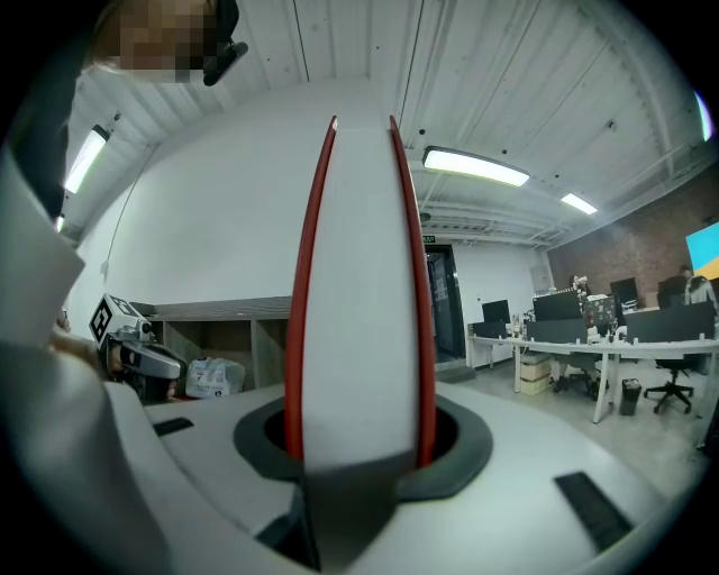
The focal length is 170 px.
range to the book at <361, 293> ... 6.4cm
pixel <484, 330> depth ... 244.1cm
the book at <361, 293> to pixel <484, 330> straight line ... 324.4cm
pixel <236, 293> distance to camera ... 42.6cm
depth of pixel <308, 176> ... 50.7cm
